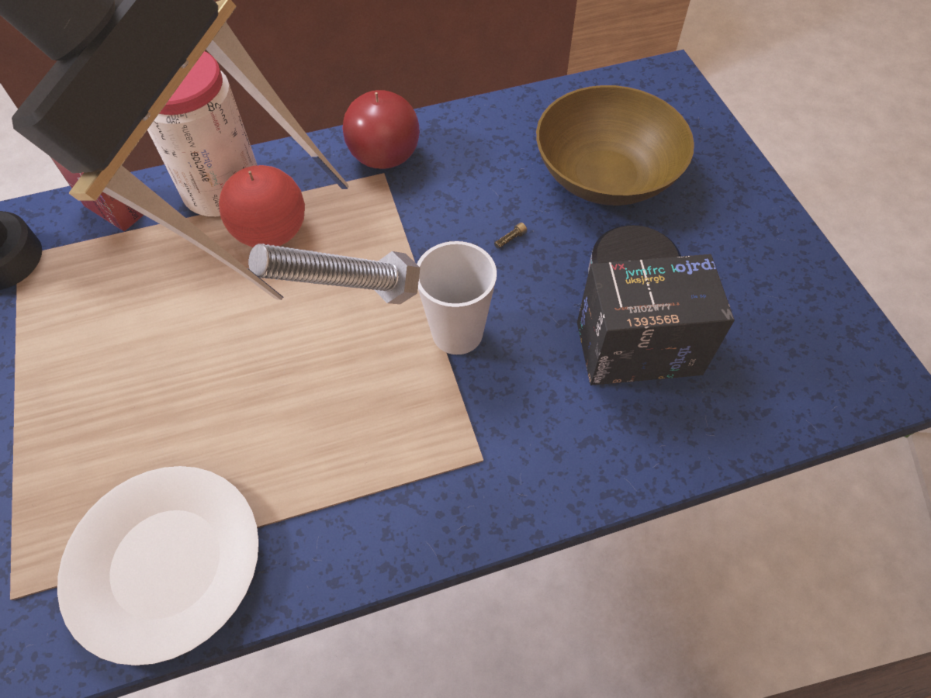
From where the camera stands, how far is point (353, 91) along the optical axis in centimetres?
116.9

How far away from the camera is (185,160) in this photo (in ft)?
2.18

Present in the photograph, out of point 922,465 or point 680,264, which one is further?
point 922,465

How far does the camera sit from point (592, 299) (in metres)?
0.60

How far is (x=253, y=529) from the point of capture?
1.806 ft

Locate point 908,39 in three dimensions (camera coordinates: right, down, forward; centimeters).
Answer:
(146.7, -102.6, 234.8)

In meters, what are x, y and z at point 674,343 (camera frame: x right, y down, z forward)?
(0.172, -0.005, 0.584)

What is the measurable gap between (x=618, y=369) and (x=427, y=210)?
0.27 metres

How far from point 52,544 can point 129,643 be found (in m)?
0.11

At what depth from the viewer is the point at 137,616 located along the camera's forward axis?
0.53 metres

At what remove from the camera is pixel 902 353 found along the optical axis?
2.135ft

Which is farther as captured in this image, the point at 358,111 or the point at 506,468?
the point at 358,111

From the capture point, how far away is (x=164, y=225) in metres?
0.37

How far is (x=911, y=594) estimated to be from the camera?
1.43 meters

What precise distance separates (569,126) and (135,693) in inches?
51.09

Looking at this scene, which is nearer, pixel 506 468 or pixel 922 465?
pixel 506 468

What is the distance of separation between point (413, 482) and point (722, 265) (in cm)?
37.4
